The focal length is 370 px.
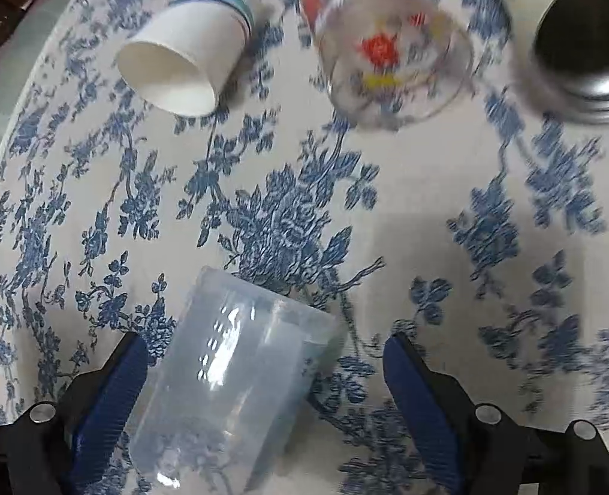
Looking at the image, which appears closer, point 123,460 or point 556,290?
point 556,290

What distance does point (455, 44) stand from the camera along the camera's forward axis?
16.0 centimetres

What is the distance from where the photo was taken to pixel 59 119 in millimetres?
295

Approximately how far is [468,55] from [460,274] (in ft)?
0.371

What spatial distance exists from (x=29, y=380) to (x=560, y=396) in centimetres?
33.6

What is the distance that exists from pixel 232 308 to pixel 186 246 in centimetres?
7.7

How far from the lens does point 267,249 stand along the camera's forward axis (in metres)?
0.175

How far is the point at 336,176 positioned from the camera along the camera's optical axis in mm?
172

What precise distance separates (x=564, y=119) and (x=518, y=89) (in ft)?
0.092

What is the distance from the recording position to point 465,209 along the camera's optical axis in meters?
0.147

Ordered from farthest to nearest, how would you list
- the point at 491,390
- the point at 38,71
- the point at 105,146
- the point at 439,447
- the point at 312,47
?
the point at 38,71
the point at 105,146
the point at 312,47
the point at 491,390
the point at 439,447

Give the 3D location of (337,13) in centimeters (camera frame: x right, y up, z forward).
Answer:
(1.5, 9.2, 12.5)

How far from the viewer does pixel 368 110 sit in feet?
0.573

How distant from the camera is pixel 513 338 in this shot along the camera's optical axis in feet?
0.417

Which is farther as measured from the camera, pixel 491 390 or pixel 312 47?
pixel 312 47

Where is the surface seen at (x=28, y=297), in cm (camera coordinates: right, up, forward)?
(-22.3, -4.2, 23.8)

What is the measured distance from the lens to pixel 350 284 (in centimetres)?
15.7

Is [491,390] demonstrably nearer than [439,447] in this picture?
No

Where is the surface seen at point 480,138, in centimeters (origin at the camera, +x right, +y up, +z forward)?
(8.2, 4.9, 15.2)

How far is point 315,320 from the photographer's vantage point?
0.424 feet

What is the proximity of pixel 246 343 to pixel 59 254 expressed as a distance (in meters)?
0.199

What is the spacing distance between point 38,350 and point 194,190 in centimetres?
17.8

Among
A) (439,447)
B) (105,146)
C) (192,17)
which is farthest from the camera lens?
(105,146)
